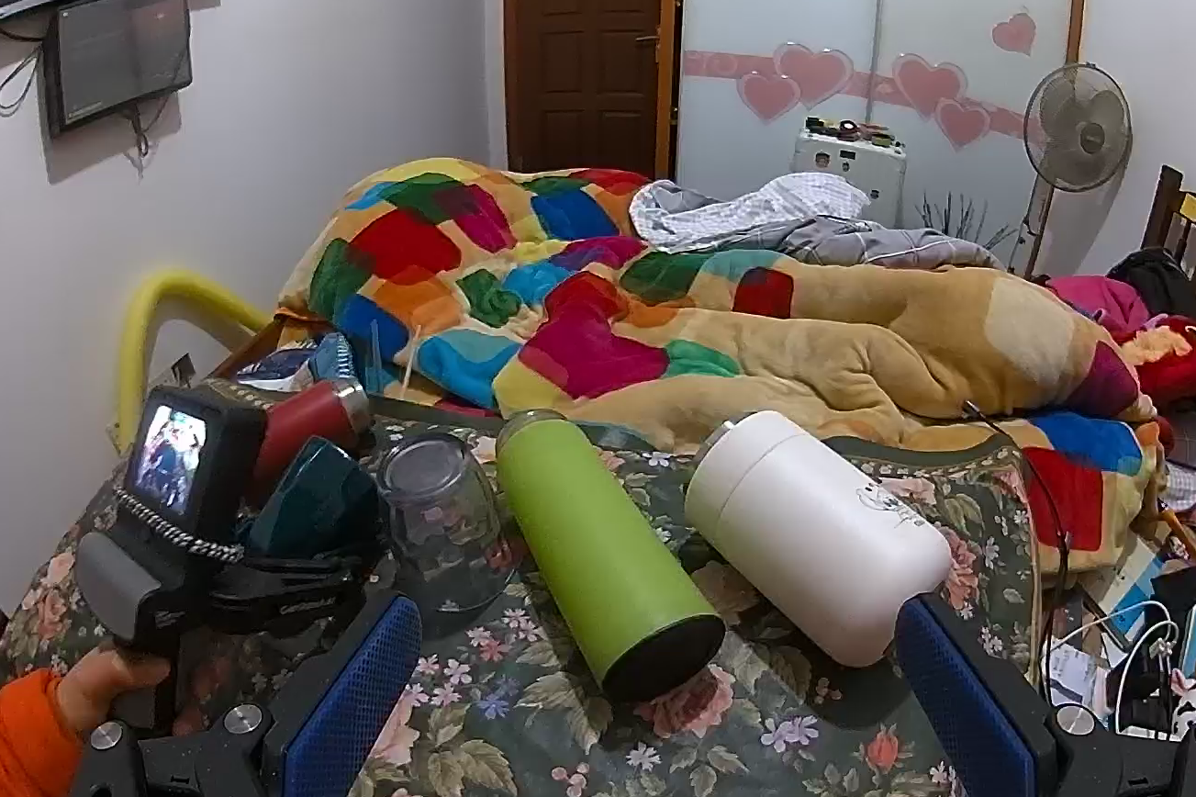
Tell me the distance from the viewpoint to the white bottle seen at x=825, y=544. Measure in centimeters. 24.8 cm
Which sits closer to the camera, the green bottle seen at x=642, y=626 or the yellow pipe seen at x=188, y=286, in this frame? the green bottle
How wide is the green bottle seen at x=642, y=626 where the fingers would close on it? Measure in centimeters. 5.9 cm
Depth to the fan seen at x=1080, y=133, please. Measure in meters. 1.095 m
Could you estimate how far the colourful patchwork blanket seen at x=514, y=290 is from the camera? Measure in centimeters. 81.5 cm
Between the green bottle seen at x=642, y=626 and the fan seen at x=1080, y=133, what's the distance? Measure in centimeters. 178.5 cm
